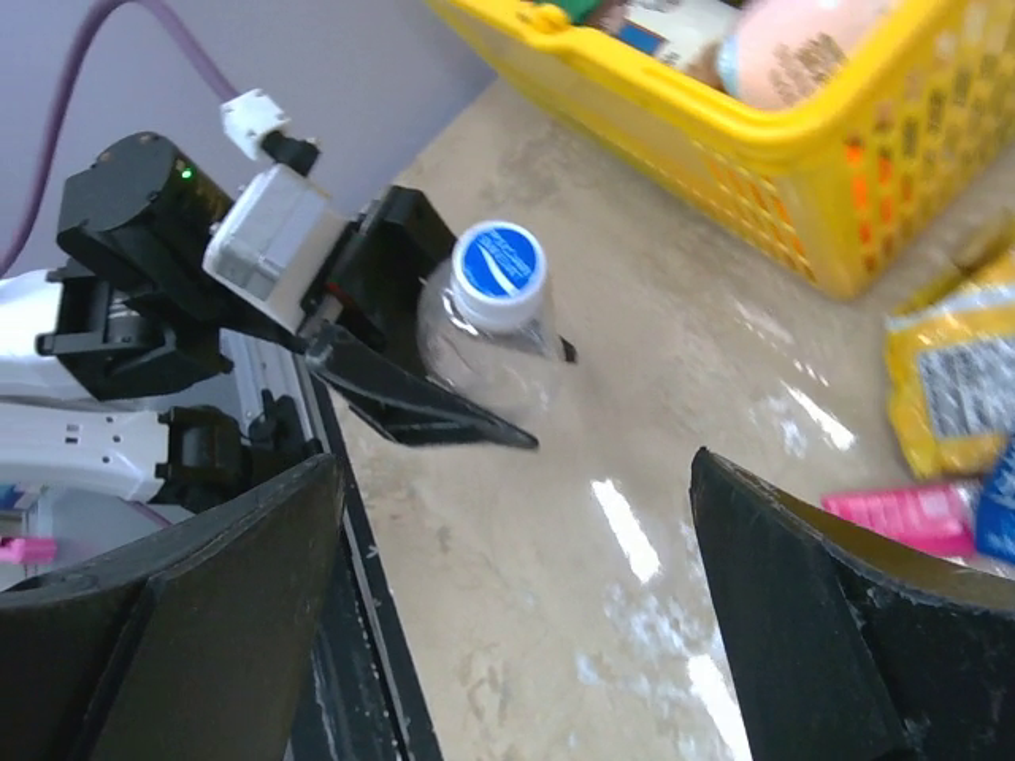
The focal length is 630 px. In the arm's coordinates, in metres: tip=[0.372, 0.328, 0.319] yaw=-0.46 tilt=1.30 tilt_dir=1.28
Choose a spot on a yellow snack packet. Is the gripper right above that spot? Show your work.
Yellow snack packet: pixel (949, 352)
Spot straight below the gripper: (765, 573)
Offset right in the image ≈ 0.119 m
Offset up in the image ≈ 0.106 m
Image right, in the arm's axes = (cos(yaw), sin(yaw)) = (cos(-0.46), sin(-0.46)) = (0.896, -0.444)
Image up, in the arm's axes = (-sin(yaw), cos(yaw)) = (0.444, 0.896)
Move = offset right × image right + offset up × image up = 0.119 × (0.896, -0.444) + 0.106 × (0.444, 0.896) = (0.154, 0.042) m
Goal = tip + move = (0.372, 0.328) + (0.154, 0.042) = (0.526, 0.370) m
Length of the move = √(0.154² + 0.042²) = 0.160 m
Lined up (within 0.02 m)? 0.160 ≥ 0.02, so no
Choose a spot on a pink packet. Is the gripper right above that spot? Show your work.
Pink packet: pixel (928, 519)
Spot straight below the gripper: (765, 573)
Offset right in the image ≈ 0.092 m
Offset up in the image ≈ 0.020 m
Image right, in the arm's axes = (cos(yaw), sin(yaw)) = (cos(-0.46), sin(-0.46)) = (0.896, -0.444)
Image up, in the arm's axes = (-sin(yaw), cos(yaw)) = (0.444, 0.896)
Move = offset right × image right + offset up × image up = 0.092 × (0.896, -0.444) + 0.020 × (0.444, 0.896) = (0.091, -0.023) m
Goal = tip + move = (0.372, 0.328) + (0.091, -0.023) = (0.463, 0.305) m
Length of the move = √(0.091² + (-0.023)²) = 0.094 m
Lined up (within 0.02 m)? 0.094 ≥ 0.02, so no
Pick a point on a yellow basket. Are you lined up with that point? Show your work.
Yellow basket: pixel (830, 181)
Spot straight below the gripper: (765, 573)
Offset right in the image ≈ 0.080 m
Offset up in the image ≈ 0.136 m
Image right, in the arm's axes = (cos(yaw), sin(yaw)) = (cos(-0.46), sin(-0.46)) = (0.896, -0.444)
Image up, in the arm's axes = (-sin(yaw), cos(yaw)) = (0.444, 0.896)
Move = offset right × image right + offset up × image up = 0.080 × (0.896, -0.444) + 0.136 × (0.444, 0.896) = (0.132, 0.086) m
Goal = tip + move = (0.372, 0.328) + (0.132, 0.086) = (0.504, 0.414) m
Length of the move = √(0.132² + 0.086²) = 0.158 m
Lined up (within 0.02 m)? 0.158 ≥ 0.02, so no
